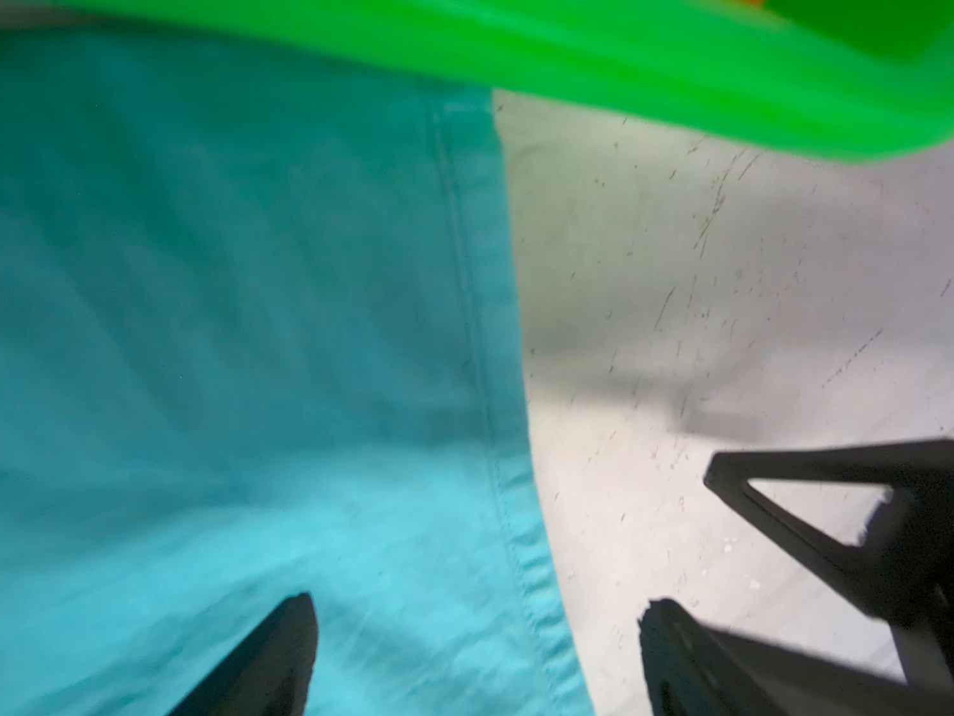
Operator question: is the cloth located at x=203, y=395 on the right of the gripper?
no
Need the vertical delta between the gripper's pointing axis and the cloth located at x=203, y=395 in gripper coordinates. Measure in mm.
29 up
